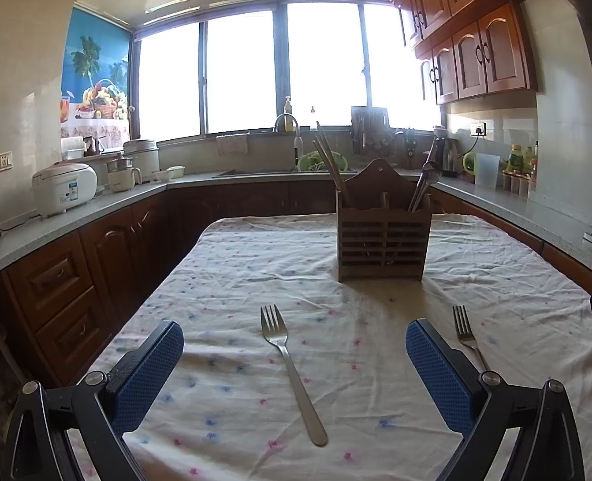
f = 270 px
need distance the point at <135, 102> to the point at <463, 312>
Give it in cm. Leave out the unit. 264.3
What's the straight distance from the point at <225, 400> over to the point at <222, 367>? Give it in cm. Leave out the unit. 4.5
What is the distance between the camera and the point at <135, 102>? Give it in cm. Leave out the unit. 189.2
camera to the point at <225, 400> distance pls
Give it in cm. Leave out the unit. 20.9
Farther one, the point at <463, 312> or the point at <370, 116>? point at <370, 116>
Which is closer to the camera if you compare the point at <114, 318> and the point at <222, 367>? point at <222, 367>
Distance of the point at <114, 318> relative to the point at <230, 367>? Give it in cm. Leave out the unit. 101.2
